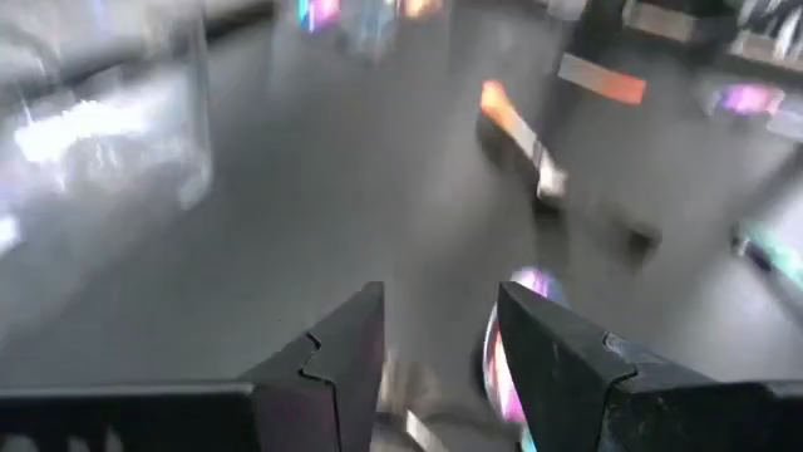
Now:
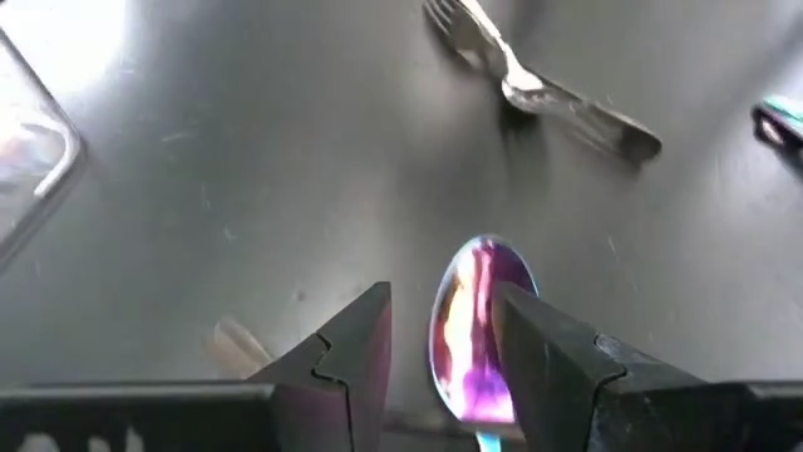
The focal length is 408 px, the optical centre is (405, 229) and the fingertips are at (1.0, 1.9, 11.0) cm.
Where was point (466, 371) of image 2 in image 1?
[508, 392]
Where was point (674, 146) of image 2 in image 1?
[672, 252]
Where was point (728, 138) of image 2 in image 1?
[717, 255]
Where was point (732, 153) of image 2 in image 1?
[717, 268]
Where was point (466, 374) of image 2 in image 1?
[509, 394]
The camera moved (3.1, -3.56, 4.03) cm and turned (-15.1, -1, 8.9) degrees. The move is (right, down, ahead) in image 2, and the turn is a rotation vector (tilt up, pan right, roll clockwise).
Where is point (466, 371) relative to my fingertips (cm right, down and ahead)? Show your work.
In image 1: (508, 392)
Lens distortion: small
Without the rotation = (508, 392) rotated by (15.1, 1, -8.9) degrees = (524, 261)
Shift in y = 261 - 371 = -110 px
Pixels from centre = 261 - 229 = 32 px
Depth = (focal length · move down - pixels from centre · move ahead) / shift = (408 · (-3.56) - 32 · 4.03) / (-110) = (-1452.48 - 128.96) / (-110) = -1581.44 / (-110) = 14.4 cm
Right of the camera = (x - centre x) · depth / focal length = (466 - 405) · 14.4 / 408 = 2.2 cm
Down from the camera = (y - centre y) · depth / focal length = (371 - 229) · 14.4 / 408 = 5.0 cm
Offset = (right, down, depth) - fingertips = (2.2, 5.0, 14.4) - (1.0, 1.9, 11.0) = (1.2, 3.1, 3.4) cm
Between the fingers? no
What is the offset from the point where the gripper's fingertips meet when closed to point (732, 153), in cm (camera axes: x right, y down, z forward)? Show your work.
In image 1: (717, 268)
Lens distortion: small
Without the rotation = (717, 268) rotated by (15.1, 1, -8.9) degrees = (731, 108)
Shift in y = 108 - 153 = -45 px
Pixels from centre = 108 - 229 = -121 px
Depth = (focal length · move down - pixels from centre · move ahead) / shift = (408 · (-3.56) - (-121) · 4.03) / (-45) = (-1452.48 - (-487.63)) / (-45) = -964.85 / (-45) = 21.4 cm
Right of the camera ≈ 17.4 cm
Down from the camera ≈ -4.1 cm
Offset = (right, down, depth) - fingertips = (17.4, -4.1, 21.4) - (1.0, 1.9, 11.0) = (16.4, -6.0, 10.4) cm
Between the fingers? no
